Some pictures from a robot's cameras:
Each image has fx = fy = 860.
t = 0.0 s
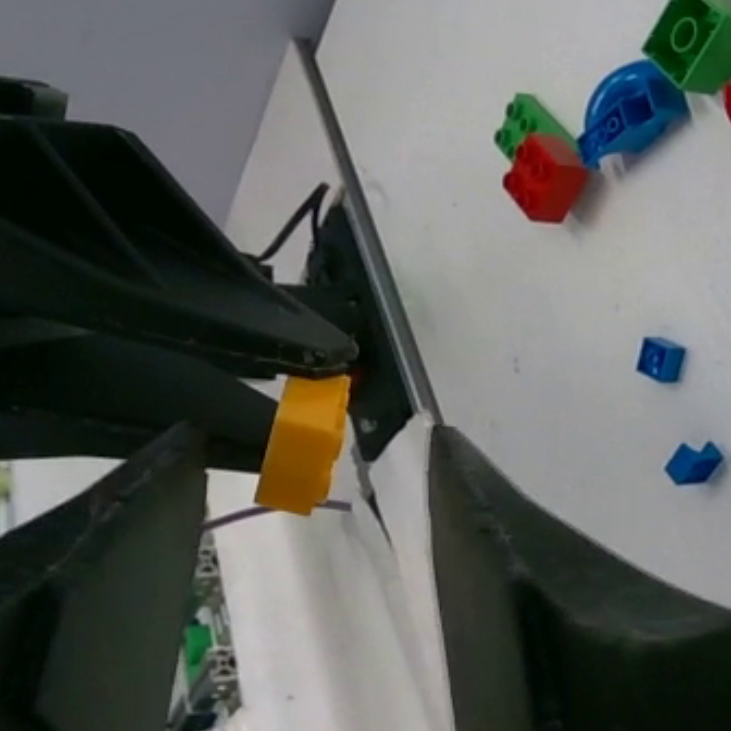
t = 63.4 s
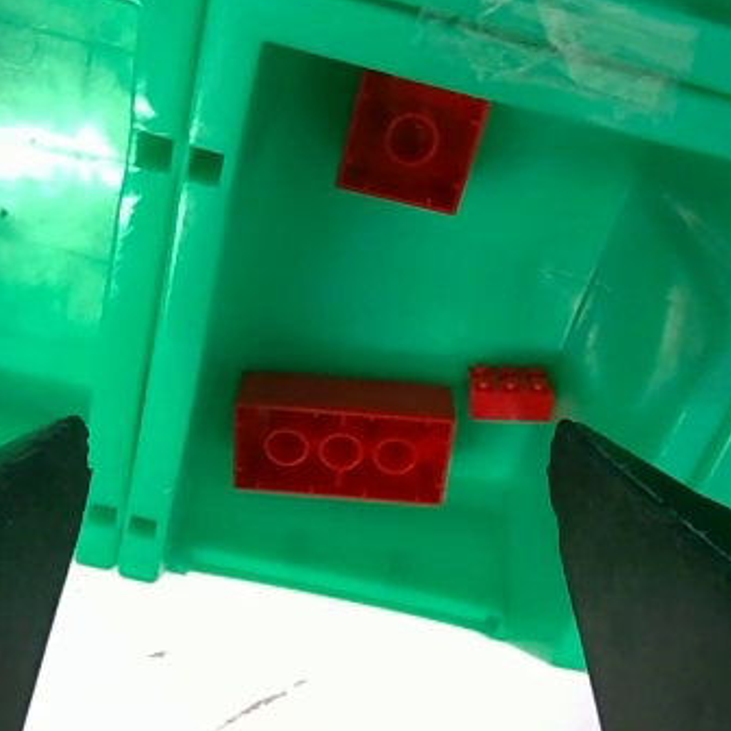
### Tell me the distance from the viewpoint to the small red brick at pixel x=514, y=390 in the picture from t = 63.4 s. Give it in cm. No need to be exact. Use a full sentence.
From the lens, the small red brick at pixel x=514, y=390 in the picture from t = 63.4 s is about 25 cm away.

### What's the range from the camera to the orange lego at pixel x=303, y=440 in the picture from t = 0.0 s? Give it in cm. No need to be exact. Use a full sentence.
The z-distance from the camera to the orange lego at pixel x=303, y=440 in the picture from t = 0.0 s is 13 cm.

